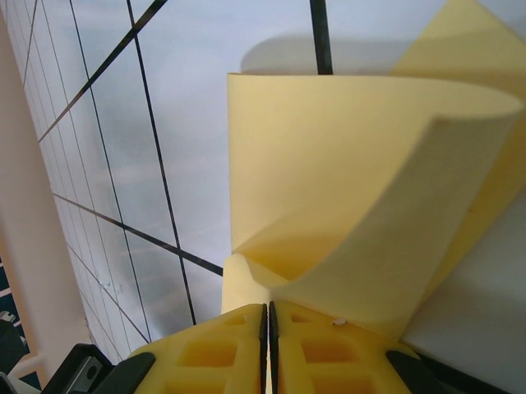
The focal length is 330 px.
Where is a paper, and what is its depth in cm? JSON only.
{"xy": [358, 172], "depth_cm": 6.3}
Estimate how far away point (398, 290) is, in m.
0.06
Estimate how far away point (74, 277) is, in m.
0.69
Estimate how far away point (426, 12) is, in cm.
4.9
